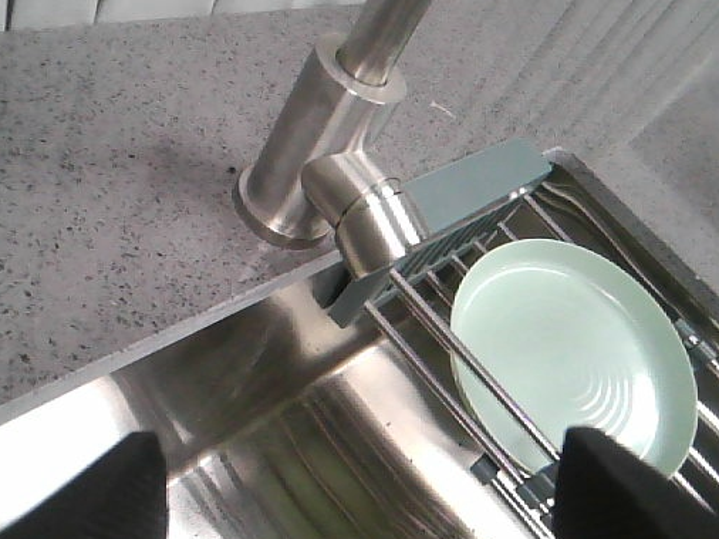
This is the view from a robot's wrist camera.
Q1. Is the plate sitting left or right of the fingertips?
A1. Right, no doubt.

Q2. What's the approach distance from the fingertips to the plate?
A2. 34.5cm or so.

